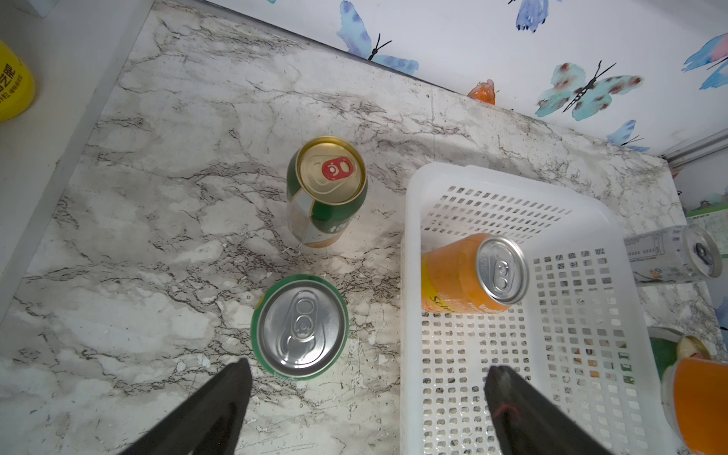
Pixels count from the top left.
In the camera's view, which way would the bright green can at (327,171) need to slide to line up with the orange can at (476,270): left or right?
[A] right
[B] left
[A]
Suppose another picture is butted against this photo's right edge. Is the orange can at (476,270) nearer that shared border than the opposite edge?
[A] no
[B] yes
[B]
